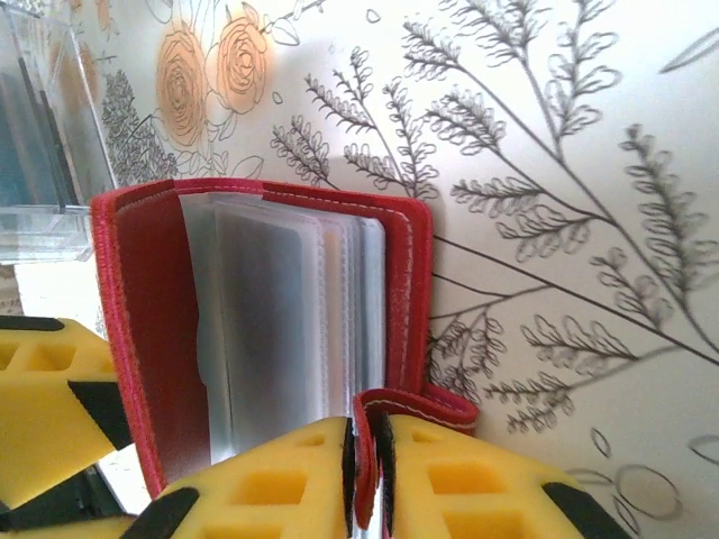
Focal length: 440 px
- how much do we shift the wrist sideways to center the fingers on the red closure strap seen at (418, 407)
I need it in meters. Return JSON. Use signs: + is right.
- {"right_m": 0.01}
